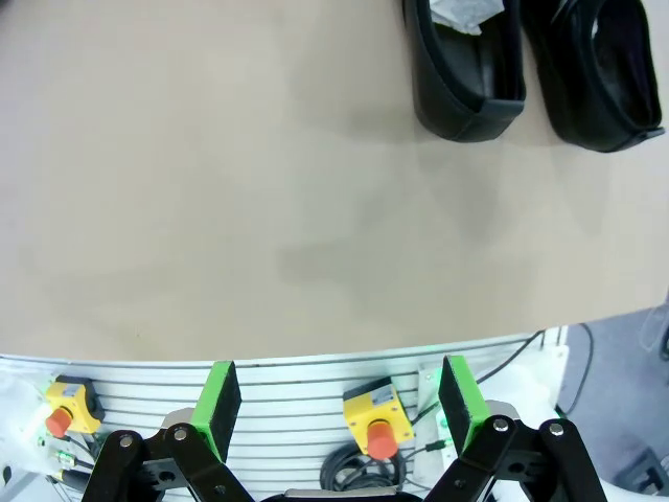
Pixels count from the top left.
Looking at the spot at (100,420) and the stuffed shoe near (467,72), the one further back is the spot at (100,420).
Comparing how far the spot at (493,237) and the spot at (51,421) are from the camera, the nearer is the spot at (493,237).
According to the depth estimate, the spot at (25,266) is 31 cm from the camera.
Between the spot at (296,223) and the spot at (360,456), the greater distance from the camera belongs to the spot at (360,456).
